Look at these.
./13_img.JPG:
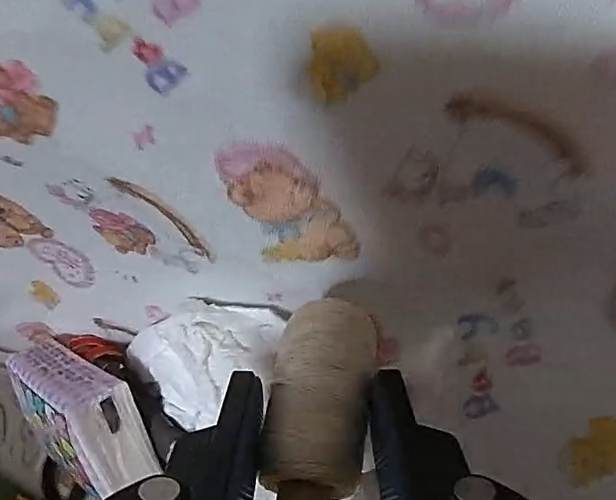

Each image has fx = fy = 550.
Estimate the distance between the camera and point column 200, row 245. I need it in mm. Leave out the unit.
155
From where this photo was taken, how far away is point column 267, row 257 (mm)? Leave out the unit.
152
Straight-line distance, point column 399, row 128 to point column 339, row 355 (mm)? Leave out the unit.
50
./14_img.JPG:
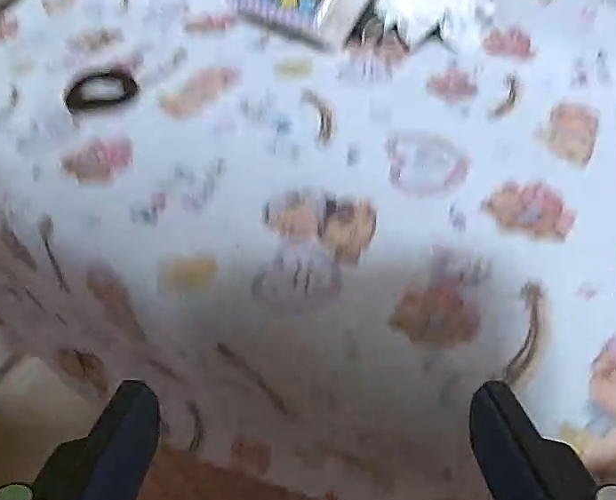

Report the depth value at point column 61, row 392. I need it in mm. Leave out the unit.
593
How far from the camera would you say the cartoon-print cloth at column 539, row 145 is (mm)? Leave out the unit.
204
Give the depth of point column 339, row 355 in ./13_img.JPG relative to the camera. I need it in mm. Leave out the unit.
116
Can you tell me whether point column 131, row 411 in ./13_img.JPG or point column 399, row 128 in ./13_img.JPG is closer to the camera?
point column 399, row 128 in ./13_img.JPG
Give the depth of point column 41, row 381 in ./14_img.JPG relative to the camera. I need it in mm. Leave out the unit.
602
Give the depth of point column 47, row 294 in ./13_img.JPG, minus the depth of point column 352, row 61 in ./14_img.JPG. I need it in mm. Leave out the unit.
-54
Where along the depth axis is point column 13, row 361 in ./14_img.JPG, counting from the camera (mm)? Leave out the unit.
590
